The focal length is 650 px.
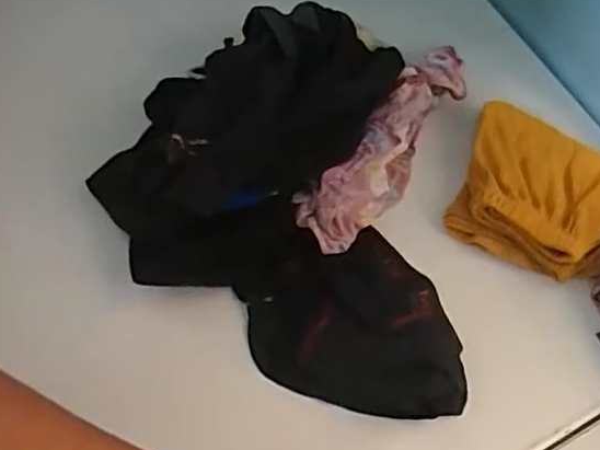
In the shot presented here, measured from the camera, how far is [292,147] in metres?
0.606

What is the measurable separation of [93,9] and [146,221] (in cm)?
39.1

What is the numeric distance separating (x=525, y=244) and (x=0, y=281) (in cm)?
51.7

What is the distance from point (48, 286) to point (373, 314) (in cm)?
32.9

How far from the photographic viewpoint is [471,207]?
634 mm

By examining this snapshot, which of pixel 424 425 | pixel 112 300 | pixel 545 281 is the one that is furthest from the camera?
pixel 112 300

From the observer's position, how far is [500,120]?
0.695 m

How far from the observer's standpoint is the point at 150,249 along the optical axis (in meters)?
0.587

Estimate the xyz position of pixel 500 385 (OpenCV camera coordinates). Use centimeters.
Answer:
(18.4, 14.8, 57.5)

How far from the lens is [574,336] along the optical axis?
597mm

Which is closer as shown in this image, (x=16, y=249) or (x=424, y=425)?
(x=424, y=425)

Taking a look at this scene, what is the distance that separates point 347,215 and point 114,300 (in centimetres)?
24.9

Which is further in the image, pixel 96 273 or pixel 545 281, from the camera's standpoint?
pixel 96 273

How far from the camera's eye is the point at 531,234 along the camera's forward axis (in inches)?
24.07

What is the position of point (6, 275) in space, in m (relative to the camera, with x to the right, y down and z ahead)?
(-0.283, 0.049, 0.696)

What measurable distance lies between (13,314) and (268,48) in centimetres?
35.6

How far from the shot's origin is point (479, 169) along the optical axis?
668 mm

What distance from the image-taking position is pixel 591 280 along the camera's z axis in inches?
24.24

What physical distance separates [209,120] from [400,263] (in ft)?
0.724

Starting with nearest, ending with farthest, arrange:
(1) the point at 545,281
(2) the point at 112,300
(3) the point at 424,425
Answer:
(3) the point at 424,425, (1) the point at 545,281, (2) the point at 112,300

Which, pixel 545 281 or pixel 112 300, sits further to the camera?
pixel 112 300

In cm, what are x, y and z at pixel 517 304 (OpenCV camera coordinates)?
(21.4, 7.9, 61.5)

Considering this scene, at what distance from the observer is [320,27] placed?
27.03 inches
